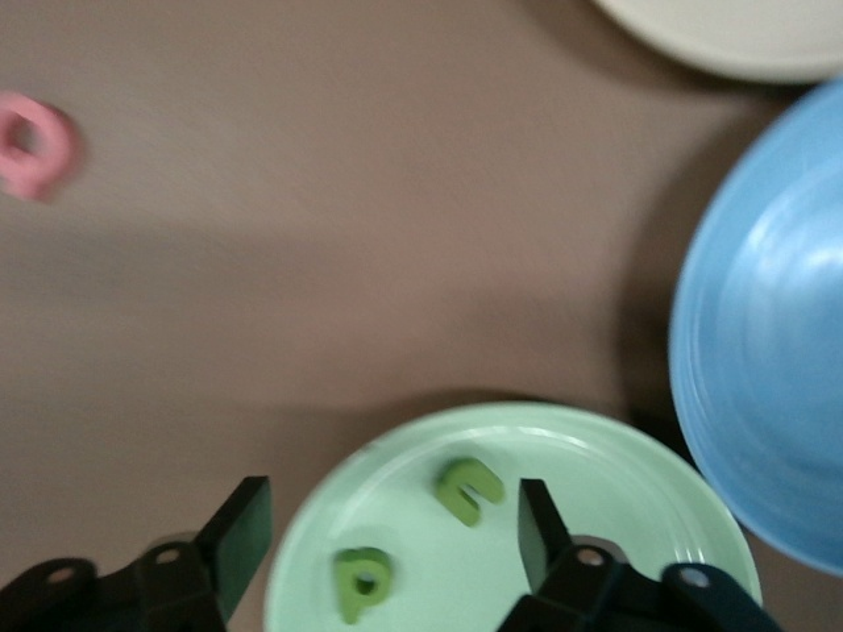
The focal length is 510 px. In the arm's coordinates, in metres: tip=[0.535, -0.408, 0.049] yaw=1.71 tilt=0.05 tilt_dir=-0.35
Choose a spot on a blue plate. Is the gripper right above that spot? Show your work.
Blue plate: at (756, 323)
Going straight down, the gripper lands at: (402, 461)
Offset right in the image ~ 0.140 m
Offset up in the image ~ 0.054 m
Image right, in the arm's axes = (cos(yaw), sin(yaw)) = (cos(1.71), sin(1.71)) = (-0.139, 0.990)
Image up, in the arm's axes = (-sin(yaw), cos(yaw)) = (-0.990, -0.139)
Move = offset right * image right + offset up * image up = 0.140 * (-0.139, 0.990) + 0.054 * (-0.990, -0.139) = (-0.073, 0.131) m
New position = tip + move = (0.535, -0.408) + (-0.073, 0.131) = (0.462, -0.277) m
Length of the move = sqrt((-0.073)**2 + 0.131**2) = 0.150 m
Lined up (within 0.02 m)? 0.150 >= 0.02, so no
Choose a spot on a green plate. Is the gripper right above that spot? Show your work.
Green plate: at (622, 490)
Going straight down, the gripper lands at: (402, 461)
Offset right in the image ~ 0.091 m
Offset up in the image ~ -0.016 m
Image right, in the arm's axes = (cos(yaw), sin(yaw)) = (cos(1.71), sin(1.71)) = (-0.139, 0.990)
Image up, in the arm's axes = (-sin(yaw), cos(yaw)) = (-0.990, -0.139)
Move = offset right * image right + offset up * image up = 0.091 * (-0.139, 0.990) + (-0.016) * (-0.990, -0.139) = (0.003, 0.092) m
New position = tip + move = (0.535, -0.408) + (0.003, 0.092) = (0.538, -0.316) m
Length of the move = sqrt(0.003**2 + 0.092**2) = 0.092 m
Lined up (within 0.02 m)? 0.092 >= 0.02, so no
